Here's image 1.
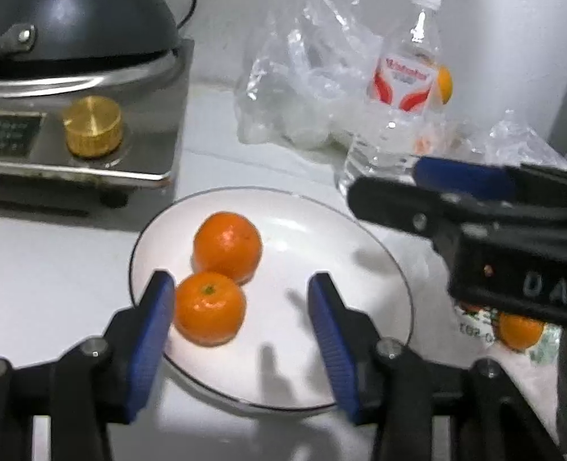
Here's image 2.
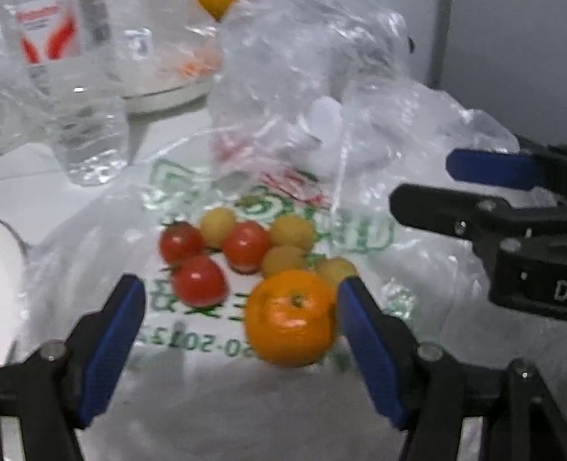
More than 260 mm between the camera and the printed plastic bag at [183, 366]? no
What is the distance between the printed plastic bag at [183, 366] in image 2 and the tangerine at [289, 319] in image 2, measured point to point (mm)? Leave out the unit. 61
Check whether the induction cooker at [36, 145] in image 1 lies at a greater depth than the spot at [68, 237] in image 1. no
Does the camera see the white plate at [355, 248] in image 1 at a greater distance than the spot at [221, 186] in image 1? no
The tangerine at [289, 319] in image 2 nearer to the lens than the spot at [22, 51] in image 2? yes
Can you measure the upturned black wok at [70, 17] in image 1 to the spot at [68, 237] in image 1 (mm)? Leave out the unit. 217
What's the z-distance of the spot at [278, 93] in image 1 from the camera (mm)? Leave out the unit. 376
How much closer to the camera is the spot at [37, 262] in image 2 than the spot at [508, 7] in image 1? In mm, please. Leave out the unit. 417
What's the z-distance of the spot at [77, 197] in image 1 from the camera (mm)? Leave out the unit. 238
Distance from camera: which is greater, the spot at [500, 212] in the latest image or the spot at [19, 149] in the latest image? spot at [19, 149] in the latest image
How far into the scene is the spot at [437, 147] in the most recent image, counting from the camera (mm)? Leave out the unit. 229
